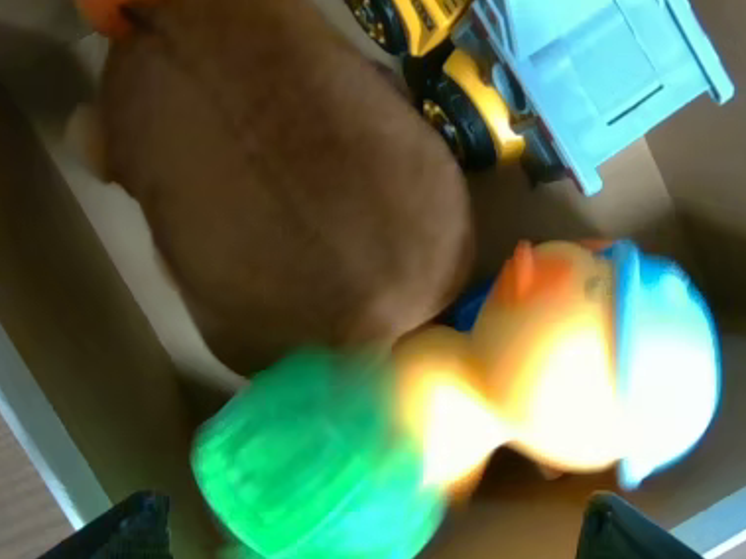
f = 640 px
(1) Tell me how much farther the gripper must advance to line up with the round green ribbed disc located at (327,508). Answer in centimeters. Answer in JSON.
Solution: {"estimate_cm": 2.7}
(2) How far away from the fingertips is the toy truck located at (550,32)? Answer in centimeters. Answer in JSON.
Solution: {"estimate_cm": 11.8}
